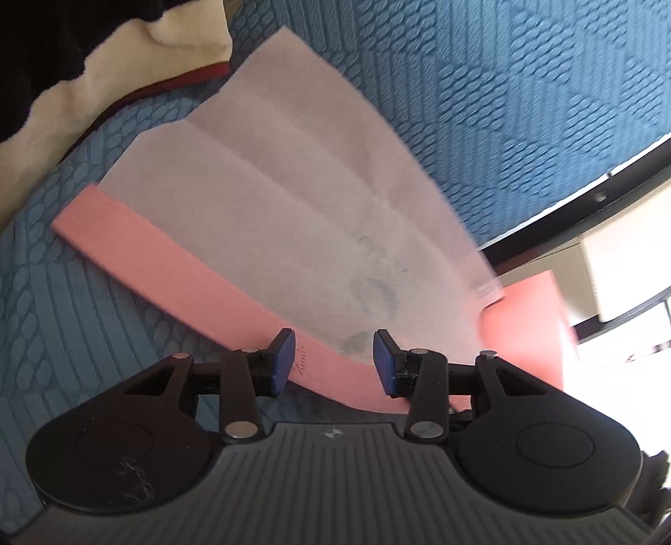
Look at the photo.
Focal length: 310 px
estimated depth of the point at (x=239, y=339): 0.151 m
estimated depth of the point at (x=492, y=63): 0.194 m
estimated depth of the point at (x=600, y=253): 0.309 m
estimated depth of the point at (x=249, y=425): 0.063 m
estimated depth of the point at (x=182, y=220): 0.166 m
estimated depth of the point at (x=123, y=294): 0.141 m
sensor-to-point at (x=92, y=130) distance: 0.154 m
